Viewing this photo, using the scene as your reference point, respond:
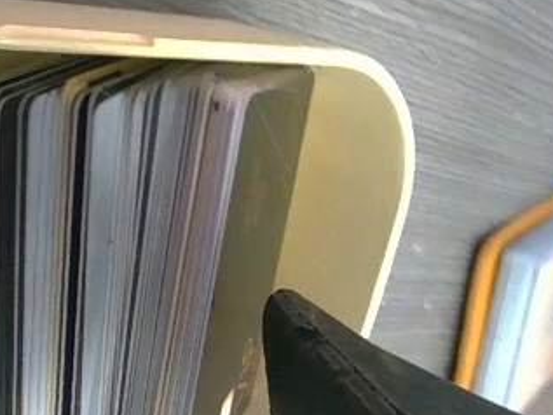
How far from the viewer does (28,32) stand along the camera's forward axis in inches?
3.68

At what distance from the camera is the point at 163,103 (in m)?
0.121

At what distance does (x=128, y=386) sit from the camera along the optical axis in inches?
5.46

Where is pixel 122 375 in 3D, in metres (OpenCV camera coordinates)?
(-0.029, 0.031, 0.138)

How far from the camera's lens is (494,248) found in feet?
1.038

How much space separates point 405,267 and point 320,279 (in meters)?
0.115

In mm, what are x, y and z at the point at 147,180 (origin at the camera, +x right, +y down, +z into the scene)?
(-22, -5, 124)

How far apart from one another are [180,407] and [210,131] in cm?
5.1

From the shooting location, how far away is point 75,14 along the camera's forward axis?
0.378 feet

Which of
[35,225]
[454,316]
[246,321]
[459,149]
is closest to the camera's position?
[35,225]

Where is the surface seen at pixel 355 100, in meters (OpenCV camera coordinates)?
(0.015, -0.021, 0.154)

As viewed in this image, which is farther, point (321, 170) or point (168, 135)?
point (321, 170)

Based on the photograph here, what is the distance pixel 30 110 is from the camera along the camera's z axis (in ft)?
0.356

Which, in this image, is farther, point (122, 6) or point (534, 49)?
point (534, 49)

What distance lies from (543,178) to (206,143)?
0.247 meters

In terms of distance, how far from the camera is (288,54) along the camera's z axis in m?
0.128

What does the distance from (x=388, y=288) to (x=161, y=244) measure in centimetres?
16.7

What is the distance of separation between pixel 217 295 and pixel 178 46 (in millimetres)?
43

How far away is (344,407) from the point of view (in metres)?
0.096

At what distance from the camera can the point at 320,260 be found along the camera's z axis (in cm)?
17.5

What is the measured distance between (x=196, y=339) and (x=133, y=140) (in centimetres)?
3.7

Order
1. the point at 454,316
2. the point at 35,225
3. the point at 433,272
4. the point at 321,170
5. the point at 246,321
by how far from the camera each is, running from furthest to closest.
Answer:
the point at 454,316, the point at 433,272, the point at 321,170, the point at 246,321, the point at 35,225

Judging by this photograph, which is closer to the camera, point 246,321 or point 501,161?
point 246,321
